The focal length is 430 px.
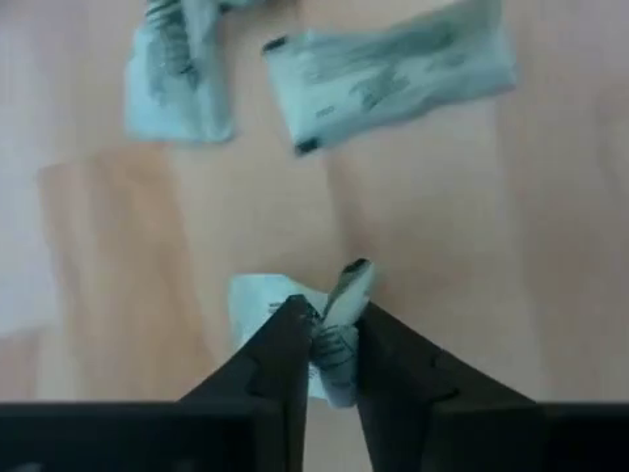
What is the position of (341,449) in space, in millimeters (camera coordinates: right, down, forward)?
(8, 61, 122)

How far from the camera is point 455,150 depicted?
0.386 ft

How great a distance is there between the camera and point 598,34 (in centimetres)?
11.5

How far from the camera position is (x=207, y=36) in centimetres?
11.5

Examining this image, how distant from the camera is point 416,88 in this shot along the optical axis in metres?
0.115

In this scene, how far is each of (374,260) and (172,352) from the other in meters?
0.065

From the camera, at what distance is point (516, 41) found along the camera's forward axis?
0.116m

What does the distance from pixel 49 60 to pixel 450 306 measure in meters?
0.138

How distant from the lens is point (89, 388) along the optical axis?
12.5 centimetres

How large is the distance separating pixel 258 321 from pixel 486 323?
6.3 centimetres

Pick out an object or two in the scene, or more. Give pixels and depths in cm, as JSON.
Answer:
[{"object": "packet", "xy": [351, 278], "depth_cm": 10.8}]

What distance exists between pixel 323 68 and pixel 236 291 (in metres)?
0.066

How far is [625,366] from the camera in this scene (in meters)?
0.117

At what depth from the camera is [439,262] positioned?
0.119m

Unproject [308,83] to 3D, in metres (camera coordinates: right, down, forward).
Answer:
(-0.002, -0.042, 0.116)
